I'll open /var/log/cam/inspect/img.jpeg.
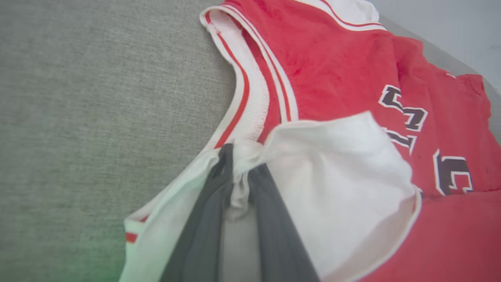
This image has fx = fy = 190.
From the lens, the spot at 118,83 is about 4 inches away.
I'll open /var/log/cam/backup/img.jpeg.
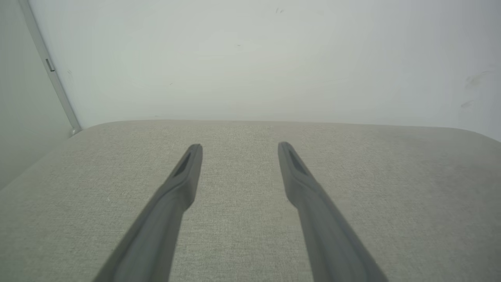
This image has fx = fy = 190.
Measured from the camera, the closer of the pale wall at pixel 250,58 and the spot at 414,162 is the spot at 414,162.
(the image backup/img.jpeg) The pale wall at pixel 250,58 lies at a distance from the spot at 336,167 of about 16 inches.
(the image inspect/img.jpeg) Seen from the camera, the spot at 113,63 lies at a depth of 4 inches.
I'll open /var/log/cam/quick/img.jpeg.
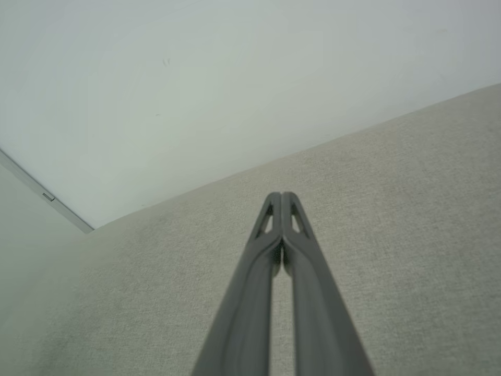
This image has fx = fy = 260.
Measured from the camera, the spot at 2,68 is 28 inches away.
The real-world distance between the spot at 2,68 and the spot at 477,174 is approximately 41 inches.
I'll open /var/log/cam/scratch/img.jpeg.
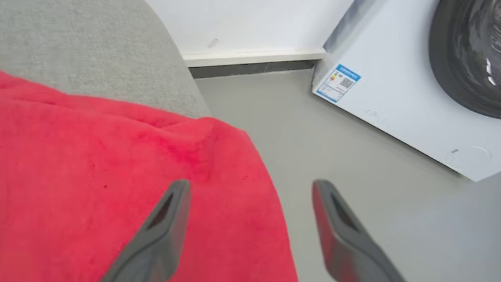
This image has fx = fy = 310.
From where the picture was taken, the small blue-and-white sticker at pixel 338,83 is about 35 inches away.
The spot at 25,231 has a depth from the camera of 6 inches.
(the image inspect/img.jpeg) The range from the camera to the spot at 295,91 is 5 inches.
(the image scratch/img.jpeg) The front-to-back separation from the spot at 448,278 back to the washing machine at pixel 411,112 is 6 inches.
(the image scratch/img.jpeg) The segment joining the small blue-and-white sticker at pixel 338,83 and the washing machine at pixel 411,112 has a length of 8 inches.
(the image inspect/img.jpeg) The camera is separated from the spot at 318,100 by 5 inches.
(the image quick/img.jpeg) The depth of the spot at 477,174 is 9 inches.
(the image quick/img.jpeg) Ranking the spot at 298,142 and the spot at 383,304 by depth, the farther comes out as the spot at 298,142.
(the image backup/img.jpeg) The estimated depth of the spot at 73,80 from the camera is 23 inches.
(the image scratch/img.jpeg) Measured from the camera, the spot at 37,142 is 7 inches away.
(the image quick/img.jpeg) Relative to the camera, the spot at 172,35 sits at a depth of 22 inches.
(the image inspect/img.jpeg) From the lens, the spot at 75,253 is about 3 inches away.
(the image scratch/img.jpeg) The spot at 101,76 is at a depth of 10 inches.
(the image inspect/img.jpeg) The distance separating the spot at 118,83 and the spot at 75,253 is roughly 3 inches.
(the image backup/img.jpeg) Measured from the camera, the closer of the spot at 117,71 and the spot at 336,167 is the spot at 336,167.
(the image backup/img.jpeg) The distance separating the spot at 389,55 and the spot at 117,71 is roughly 33 inches.
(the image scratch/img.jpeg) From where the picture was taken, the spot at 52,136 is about 7 inches away.
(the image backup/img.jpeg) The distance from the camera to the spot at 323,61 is 23 inches.
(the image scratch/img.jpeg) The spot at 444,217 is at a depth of 31 inches.
